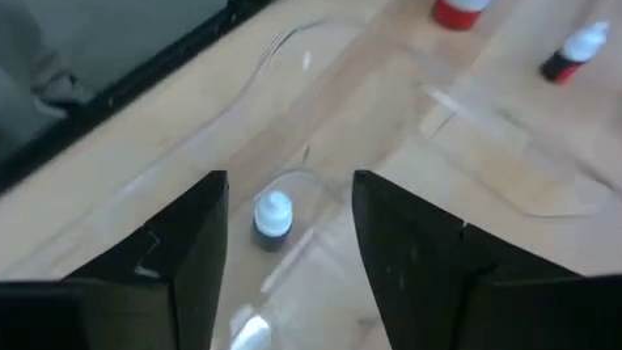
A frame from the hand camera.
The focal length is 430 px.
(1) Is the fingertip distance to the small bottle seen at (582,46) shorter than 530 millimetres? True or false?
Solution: true
